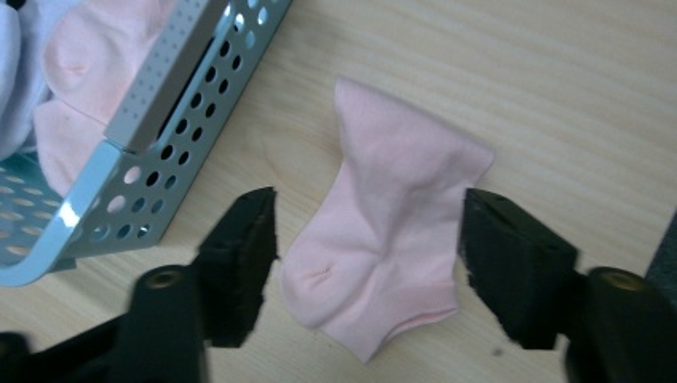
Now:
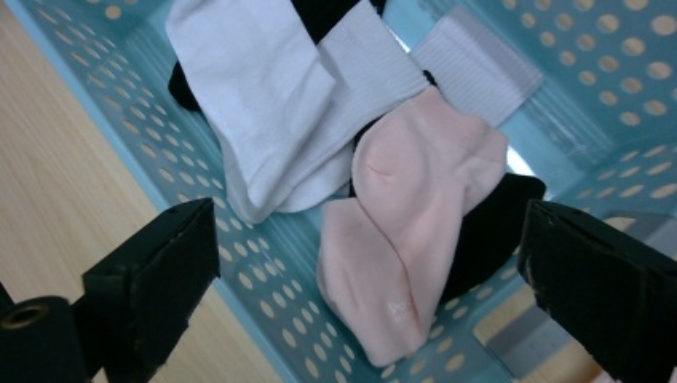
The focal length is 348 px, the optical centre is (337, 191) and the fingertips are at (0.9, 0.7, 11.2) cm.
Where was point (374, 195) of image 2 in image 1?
[73, 89]
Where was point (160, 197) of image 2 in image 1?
out of view
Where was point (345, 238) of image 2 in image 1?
[55, 131]
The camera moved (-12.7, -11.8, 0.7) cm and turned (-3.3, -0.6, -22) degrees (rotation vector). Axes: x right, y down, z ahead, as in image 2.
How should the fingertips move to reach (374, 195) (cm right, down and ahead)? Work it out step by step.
Same point in image 1: (73, 89)
Lens distortion: small
Corrected for the turn = (73, 89) rotated by (3.3, 0.6, 22) degrees = (134, -25)
Disparity in x = 134 - 374 = -240 px
Pixels from centre = 134 - 337 = -203 px
Depth = (focal length * move right - pixels from centre * move ahead) / disparity = (348 * (-12.7) - (-203) * 0.7) / (-240) = (-4419.6 - (-142.1)) / (-240) = -4277.5 / (-240) = 17.8 cm
Right of the camera = (x - centre x) * depth / focal length = (374 - 337) * 17.8 / 348 = 1.9 cm
Down from the camera = (y - centre y) * depth / focal length = (195 - 191) * 17.8 / 348 = 0.2 cm
From the fingertips = (right, down, depth) - fingertips = (1.9, 0.2, 17.8) - (0.9, 0.7, 11.2) = (1.0, -0.5, 6.6) cm
Would closing now pinch that exact spot? no
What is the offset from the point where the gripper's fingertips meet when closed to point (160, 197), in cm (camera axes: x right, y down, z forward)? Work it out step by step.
Same point in image 1: out of view, so can't triangulate
Estimated depth ≈ 14.0 cm
Right of the camera = (x - centre x) * depth / focal length = (160 - 337) * 14.0 / 348 = -7.1 cm
Down from the camera = (y - centre y) * depth / focal length = (197 - 191) * 14.0 / 348 = 0.2 cm
From the fingertips = (right, down, depth) - fingertips = (-7.1, 0.2, 14.0) - (0.9, 0.7, 11.2) = (-8.0, -0.5, 2.8) cm
Would closing now pinch that exact spot? no
